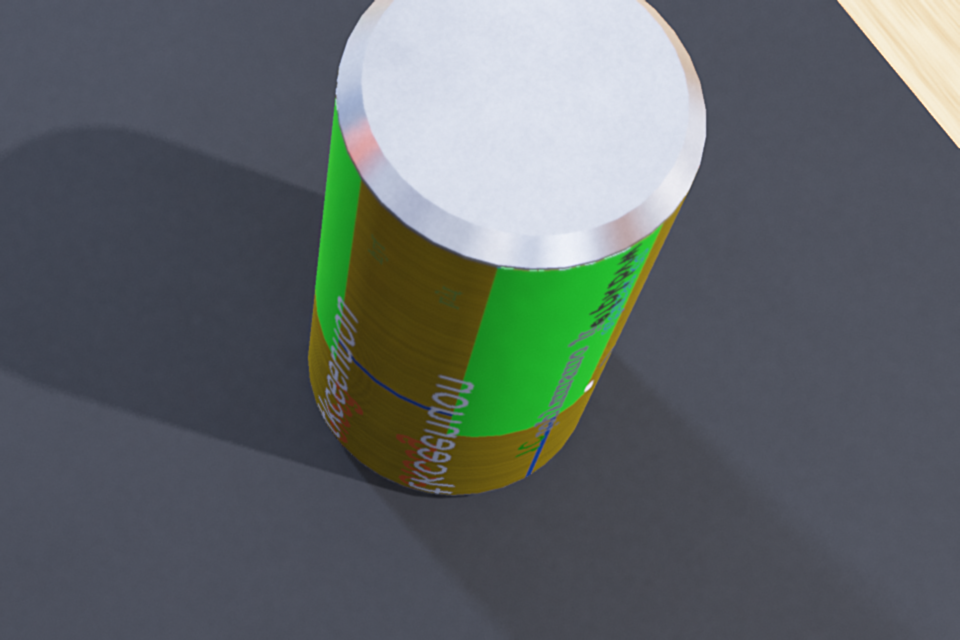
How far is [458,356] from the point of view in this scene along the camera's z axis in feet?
1.101

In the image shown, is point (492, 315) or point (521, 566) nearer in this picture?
point (492, 315)

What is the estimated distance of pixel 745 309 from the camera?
1.438 feet

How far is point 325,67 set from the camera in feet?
1.485

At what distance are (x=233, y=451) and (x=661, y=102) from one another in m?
0.144

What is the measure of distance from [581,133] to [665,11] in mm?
175

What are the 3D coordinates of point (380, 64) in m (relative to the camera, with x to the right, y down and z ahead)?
(-0.017, -0.044, 0.310)

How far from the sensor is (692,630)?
0.401 meters

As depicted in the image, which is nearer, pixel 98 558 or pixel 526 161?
pixel 526 161

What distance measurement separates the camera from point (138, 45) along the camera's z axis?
1.470ft

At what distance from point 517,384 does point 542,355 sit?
1.3cm

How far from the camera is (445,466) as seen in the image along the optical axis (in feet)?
1.269

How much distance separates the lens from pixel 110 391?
40.8cm

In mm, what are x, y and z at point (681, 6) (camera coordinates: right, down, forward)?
(54, -84, 475)

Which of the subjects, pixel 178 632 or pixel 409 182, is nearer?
pixel 409 182

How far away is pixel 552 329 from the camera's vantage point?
32.6 cm

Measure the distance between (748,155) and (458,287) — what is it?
168mm
